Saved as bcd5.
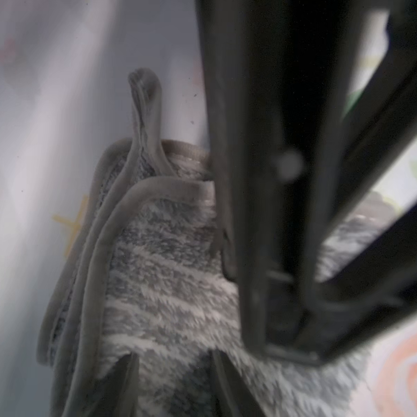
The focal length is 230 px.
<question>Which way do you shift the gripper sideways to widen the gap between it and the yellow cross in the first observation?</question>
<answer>right</answer>
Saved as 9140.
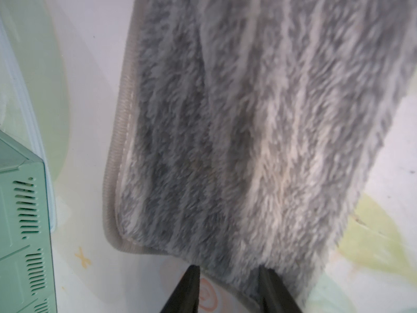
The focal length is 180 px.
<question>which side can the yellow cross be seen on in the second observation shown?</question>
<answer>left</answer>
